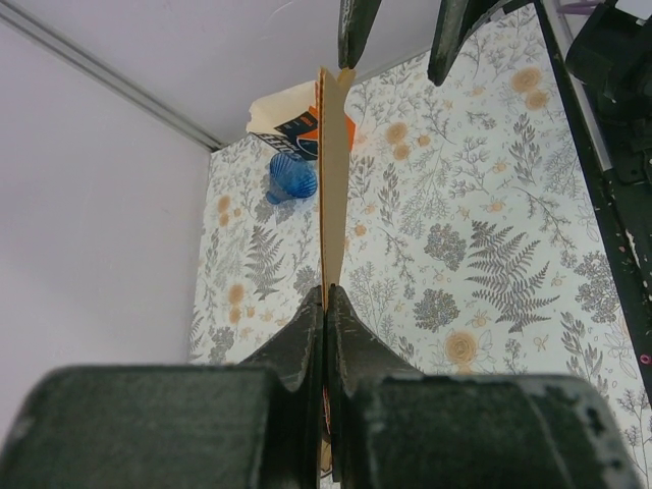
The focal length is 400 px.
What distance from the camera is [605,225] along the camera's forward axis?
0.463m

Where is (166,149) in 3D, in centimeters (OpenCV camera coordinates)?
(-36.1, -21.0, 86.6)

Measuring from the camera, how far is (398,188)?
0.629 metres

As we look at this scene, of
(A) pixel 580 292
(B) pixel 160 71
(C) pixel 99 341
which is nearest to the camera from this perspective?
(A) pixel 580 292

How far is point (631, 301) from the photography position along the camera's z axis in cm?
42.7

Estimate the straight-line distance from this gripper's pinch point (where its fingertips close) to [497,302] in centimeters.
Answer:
41.0

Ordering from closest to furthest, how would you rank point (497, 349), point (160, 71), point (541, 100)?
point (497, 349), point (541, 100), point (160, 71)

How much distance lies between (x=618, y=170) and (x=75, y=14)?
853 millimetres

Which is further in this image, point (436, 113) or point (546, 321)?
point (436, 113)

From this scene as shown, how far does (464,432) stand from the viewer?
0.030 metres

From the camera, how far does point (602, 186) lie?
0.476 meters

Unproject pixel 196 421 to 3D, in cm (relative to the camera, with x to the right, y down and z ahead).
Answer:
(-1.1, 1.4, 3.1)

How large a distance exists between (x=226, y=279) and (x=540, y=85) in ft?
2.039

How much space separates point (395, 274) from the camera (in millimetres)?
586

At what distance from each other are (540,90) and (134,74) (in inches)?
28.86

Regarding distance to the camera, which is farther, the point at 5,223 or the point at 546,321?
the point at 5,223

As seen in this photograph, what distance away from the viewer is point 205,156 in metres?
0.953

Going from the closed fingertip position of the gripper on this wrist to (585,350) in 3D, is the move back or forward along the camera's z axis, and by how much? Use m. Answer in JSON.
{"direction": "forward", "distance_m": 0.283}

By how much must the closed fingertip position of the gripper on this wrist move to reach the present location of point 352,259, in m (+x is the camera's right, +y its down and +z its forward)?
(0.035, 0.002, 0.486)

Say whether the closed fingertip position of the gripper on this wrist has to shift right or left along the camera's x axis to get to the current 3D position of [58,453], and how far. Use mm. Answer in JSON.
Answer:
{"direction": "left", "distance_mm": 18}

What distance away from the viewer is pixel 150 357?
72.3 centimetres

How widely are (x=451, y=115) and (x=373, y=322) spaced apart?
13.34 inches

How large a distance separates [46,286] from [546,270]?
0.711 meters

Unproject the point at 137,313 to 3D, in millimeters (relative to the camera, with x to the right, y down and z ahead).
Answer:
(-355, 123, 722)

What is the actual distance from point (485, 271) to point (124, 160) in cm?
68.5

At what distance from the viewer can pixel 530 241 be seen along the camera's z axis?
0.498 m

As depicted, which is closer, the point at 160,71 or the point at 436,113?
the point at 436,113
